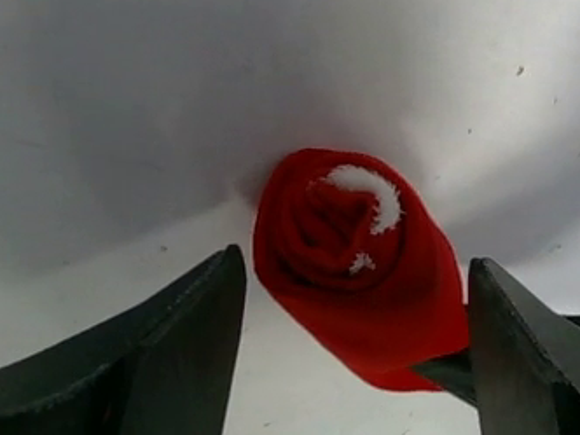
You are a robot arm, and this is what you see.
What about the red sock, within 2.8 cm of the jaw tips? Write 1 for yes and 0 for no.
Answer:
1
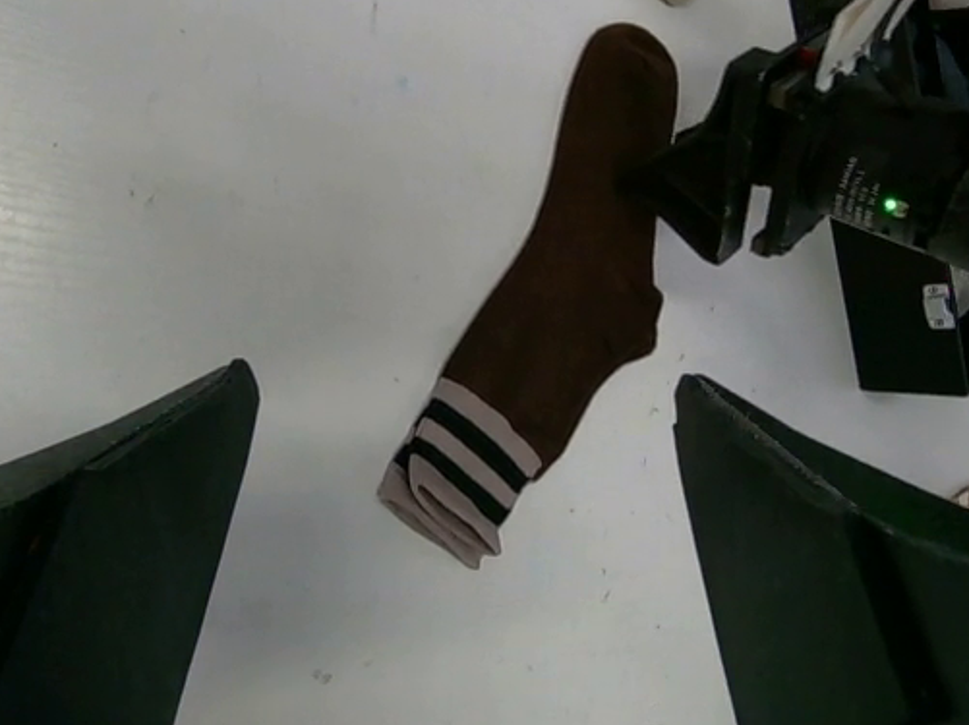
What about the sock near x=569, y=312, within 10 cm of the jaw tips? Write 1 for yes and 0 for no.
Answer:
0
